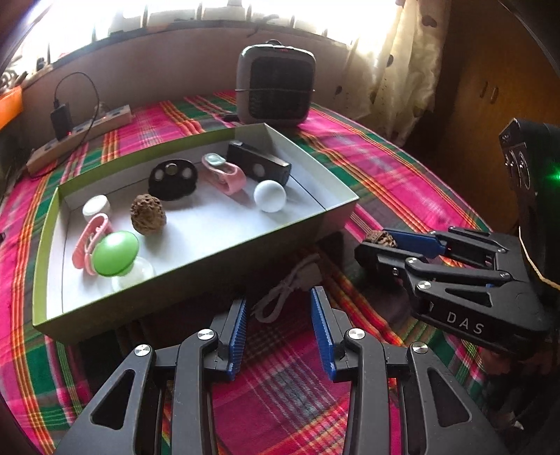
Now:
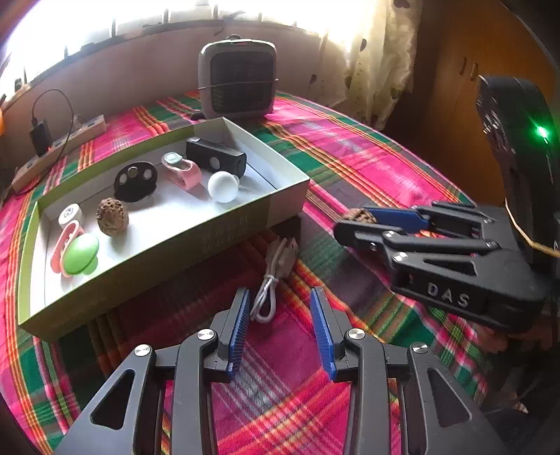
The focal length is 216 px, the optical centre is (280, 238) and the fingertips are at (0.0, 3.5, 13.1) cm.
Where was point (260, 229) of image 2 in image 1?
[307, 243]
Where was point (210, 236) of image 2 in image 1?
[265, 248]
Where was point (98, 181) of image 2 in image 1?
[128, 173]
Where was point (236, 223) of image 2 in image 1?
[291, 236]
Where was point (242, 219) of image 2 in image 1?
[297, 233]
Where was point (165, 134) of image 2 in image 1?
[202, 133]
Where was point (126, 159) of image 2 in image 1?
[162, 154]
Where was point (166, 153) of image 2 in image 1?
[207, 153]
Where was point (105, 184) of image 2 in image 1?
[136, 178]
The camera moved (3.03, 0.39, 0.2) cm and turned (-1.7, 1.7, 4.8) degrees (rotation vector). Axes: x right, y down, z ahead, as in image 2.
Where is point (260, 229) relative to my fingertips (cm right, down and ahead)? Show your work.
Match in image 1: (307, 243)
Lens distortion: small
With the camera's turn undone = (307, 243) rotated by (1.7, -1.7, -4.8) degrees = (301, 235)
Parallax in x = 301 - 260 = 41 px
Pixels from centre = 301 - 280 = 21 px
Depth = (focal length × move right - pixels from centre × move ahead) / parallax = (216 × 3.03 - 21 × 0.2) / 41 = (654.48 - 4.2) / 41 = 650.28 / 41 = 15.9 cm
Right of the camera = (x - centre x) × depth / focal length = (260 - 280) × 15.9 / 216 = -1.5 cm
Down from the camera = (y - centre y) × depth / focal length = (229 - 238) × 15.9 / 216 = -0.7 cm
From the fingertips = (right, down, depth) - fingertips = (-1.5, -0.7, 15.9) - (0.0, 3.5, 13.1) = (-1.5, -4.2, 2.8) cm
If I closed now, would that point be between the fingertips? no
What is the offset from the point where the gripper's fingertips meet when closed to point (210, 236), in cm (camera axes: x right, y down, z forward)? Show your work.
Match in image 1: (265, 248)
Lens distortion: small
With the camera's turn undone = (265, 248) rotated by (1.7, -1.7, -4.8) degrees = (259, 243)
Parallax in x = 259 - 210 = 49 px
Pixels from centre = 259 - 280 = -21 px
Depth = (focal length × move right - pixels from centre × move ahead) / parallax = (216 × 3.03 - (-21) × 0.2) / 49 = (654.48 - (-4.2)) / 49 = 658.68 / 49 = 13.4 cm
Right of the camera ≈ -4.5 cm
Down from the camera ≈ -0.1 cm
From the fingertips = (right, down, depth) - fingertips = (-4.5, -0.1, 13.4) - (0.0, 3.5, 13.1) = (-4.5, -3.6, 0.3) cm
If I closed now, would that point be between the fingertips? no
